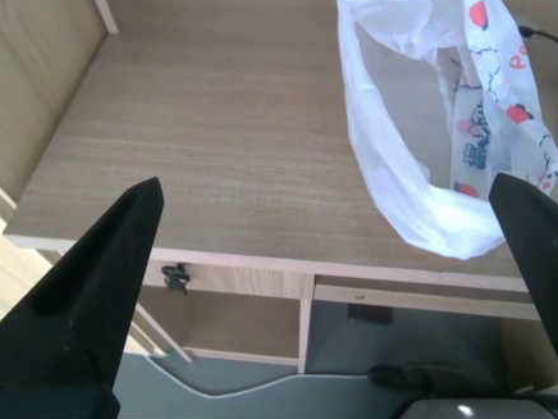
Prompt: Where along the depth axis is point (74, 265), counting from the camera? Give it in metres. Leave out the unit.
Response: 0.092

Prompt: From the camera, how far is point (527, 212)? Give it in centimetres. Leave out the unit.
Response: 10.8

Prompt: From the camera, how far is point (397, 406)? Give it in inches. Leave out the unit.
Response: 37.7

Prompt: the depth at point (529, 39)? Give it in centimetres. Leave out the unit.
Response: 57.2

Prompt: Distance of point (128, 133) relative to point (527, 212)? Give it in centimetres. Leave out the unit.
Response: 44.7

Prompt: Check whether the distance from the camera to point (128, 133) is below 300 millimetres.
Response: no

